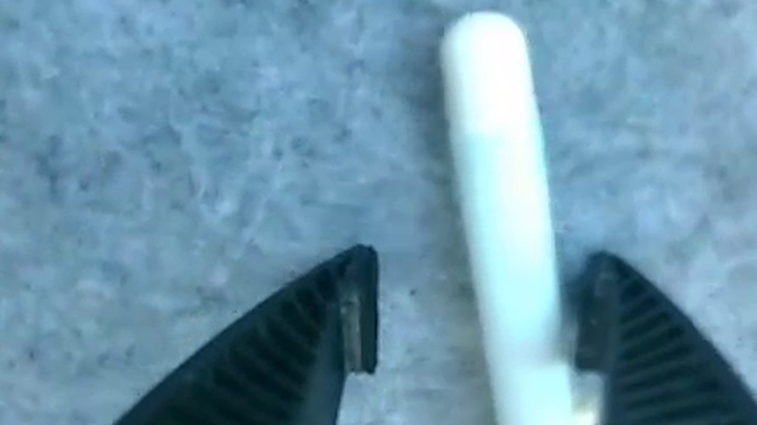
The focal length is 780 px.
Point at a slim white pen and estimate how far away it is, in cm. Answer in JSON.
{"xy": [488, 68], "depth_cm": 9.8}
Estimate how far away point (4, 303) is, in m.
0.119
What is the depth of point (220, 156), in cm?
11.0
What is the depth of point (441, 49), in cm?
10.2
